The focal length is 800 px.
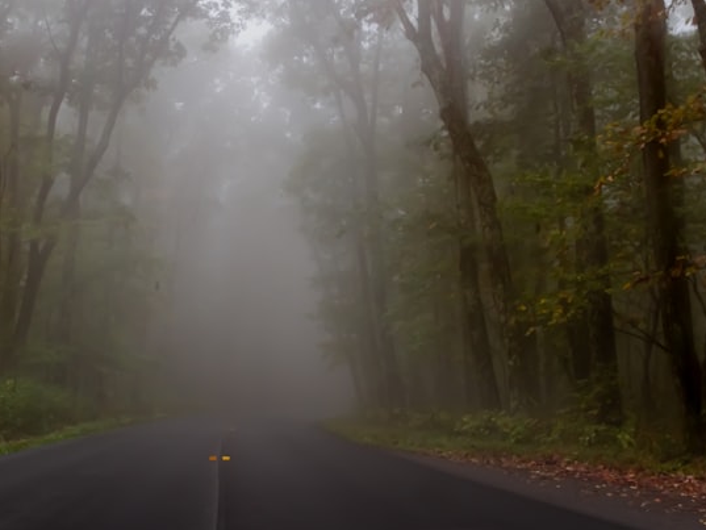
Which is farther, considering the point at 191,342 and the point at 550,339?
the point at 191,342

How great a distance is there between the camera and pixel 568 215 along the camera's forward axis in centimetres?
1438

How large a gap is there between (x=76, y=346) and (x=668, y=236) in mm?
22797

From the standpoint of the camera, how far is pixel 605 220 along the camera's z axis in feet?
48.7

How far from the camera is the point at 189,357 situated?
227 ft

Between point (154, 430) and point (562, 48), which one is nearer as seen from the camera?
point (562, 48)

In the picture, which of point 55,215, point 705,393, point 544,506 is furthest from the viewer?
point 55,215

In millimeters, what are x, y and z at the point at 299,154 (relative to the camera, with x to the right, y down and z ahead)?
(-2241, -4533, 32720)

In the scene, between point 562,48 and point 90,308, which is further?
point 90,308

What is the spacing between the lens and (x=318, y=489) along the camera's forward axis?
28.8 feet

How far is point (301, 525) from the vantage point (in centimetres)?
645

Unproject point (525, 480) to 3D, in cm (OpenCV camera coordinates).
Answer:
(212, 269, 1047)

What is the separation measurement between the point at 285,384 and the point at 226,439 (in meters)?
56.1

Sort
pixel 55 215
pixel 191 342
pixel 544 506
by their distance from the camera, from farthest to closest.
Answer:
pixel 191 342 > pixel 55 215 > pixel 544 506

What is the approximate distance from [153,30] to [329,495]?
19.5 meters

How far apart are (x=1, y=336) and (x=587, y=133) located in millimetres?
17497

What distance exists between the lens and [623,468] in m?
11.7

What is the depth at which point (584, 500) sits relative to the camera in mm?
8395

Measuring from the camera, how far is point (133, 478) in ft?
31.5

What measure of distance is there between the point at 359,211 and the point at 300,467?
44.6ft

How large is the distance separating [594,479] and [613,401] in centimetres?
445

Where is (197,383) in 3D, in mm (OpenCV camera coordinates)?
(-13401, 10140, 68747)

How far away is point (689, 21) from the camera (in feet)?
41.8
